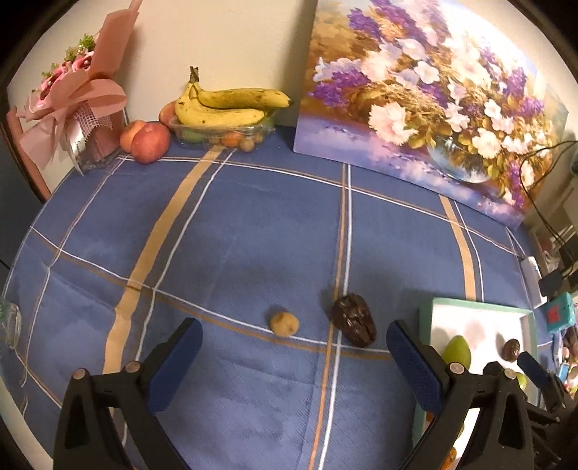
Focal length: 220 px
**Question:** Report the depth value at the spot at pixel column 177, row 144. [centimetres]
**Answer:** 36 centimetres

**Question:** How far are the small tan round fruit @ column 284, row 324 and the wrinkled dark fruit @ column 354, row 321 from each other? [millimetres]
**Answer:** 65 millimetres

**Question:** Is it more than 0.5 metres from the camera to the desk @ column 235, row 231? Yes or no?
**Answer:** No

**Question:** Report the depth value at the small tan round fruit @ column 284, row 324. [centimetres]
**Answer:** 20 centimetres

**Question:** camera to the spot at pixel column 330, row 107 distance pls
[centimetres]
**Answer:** 29 centimetres

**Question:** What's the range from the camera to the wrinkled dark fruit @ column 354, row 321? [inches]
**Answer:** 8 inches

